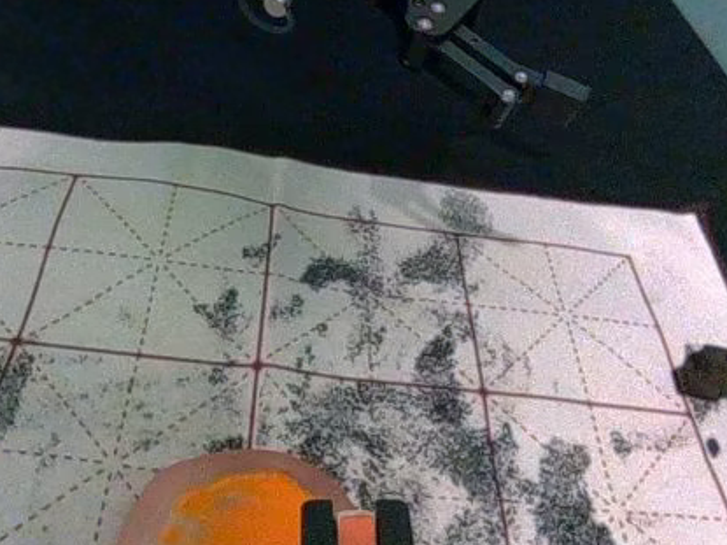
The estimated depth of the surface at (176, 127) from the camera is 38.2 cm.
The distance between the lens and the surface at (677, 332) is 35.4 cm.
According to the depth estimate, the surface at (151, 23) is 44.9 cm from the camera.
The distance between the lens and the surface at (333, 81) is 44.3 cm.
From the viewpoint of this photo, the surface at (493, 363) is 31.5 cm away.
